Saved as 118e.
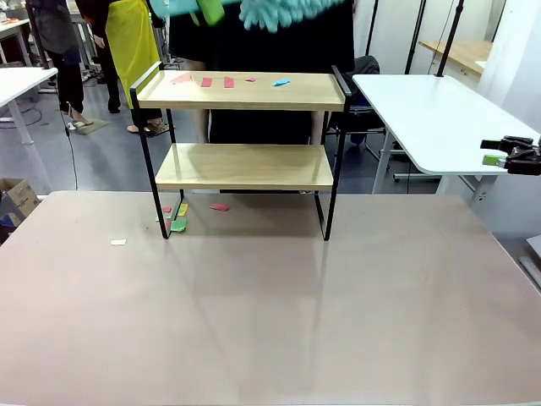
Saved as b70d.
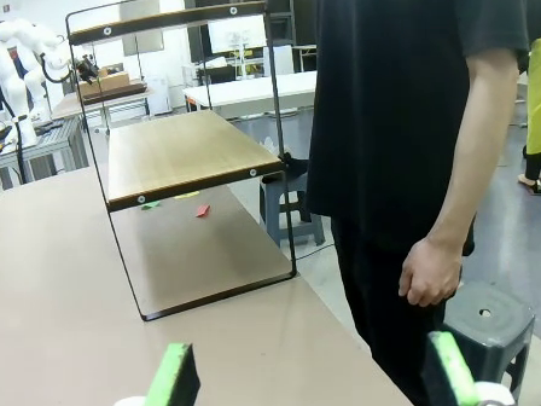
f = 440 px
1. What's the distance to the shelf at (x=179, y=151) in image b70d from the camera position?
It's roughly 60 centimeters from the lens.
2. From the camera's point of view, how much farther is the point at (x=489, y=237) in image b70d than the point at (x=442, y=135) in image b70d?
Approximately 181 centimeters.
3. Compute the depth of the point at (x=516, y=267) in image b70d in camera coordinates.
The camera is 203 centimeters from the point at (x=516, y=267) in image b70d.
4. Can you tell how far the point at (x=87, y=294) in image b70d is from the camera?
Around 58 centimeters.
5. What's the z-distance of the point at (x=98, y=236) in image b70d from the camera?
Depth: 75 centimeters.
